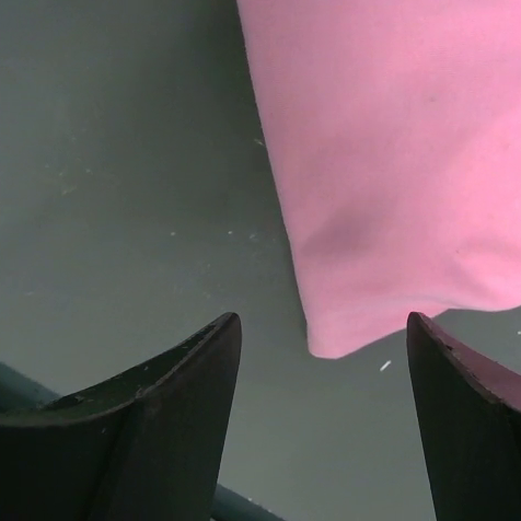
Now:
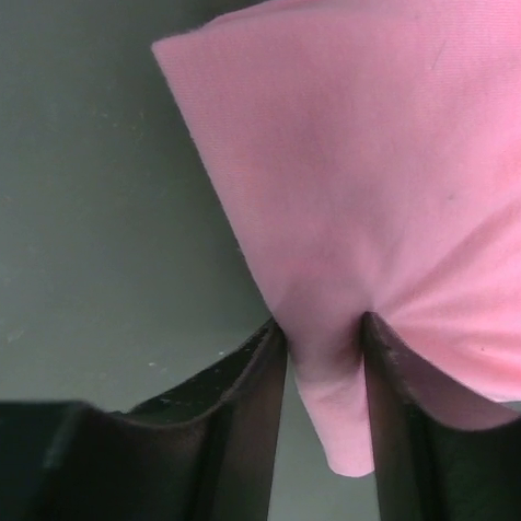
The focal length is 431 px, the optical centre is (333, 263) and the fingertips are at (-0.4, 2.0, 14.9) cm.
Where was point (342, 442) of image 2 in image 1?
[327, 315]
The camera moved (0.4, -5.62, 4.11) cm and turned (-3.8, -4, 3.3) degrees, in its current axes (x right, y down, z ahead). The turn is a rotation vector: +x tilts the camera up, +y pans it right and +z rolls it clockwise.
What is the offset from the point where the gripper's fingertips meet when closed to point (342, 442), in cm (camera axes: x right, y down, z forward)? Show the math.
In image 1: (327, 315)
Lens distortion: small
With the camera's turn undone = (327, 315) rotated by (3.8, 4, -3.3) degrees = (359, 286)
Disparity in y = 286 - 442 = -156 px
Pixels from centre = 286 - 263 = 23 px
Depth = (focal length * move down - pixels from centre * move ahead) / disparity = (431 * (-5.62) - 23 * 4.11) / (-156) = (-2422.22 - 94.53) / (-156) = -2516.75 / (-156) = 16.1 cm
Right of the camera = (x - centre x) * depth / focal length = (342 - 333) * 16.1 / 431 = 0.3 cm
Down from the camera = (y - centre y) * depth / focal length = (442 - 263) * 16.1 / 431 = 6.7 cm
Offset = (right, down, depth) - fingertips = (0.3, 6.7, 16.1) - (-0.4, 2.0, 14.9) = (0.7, 4.7, 1.2) cm
Would closing now pinch that exact spot? no
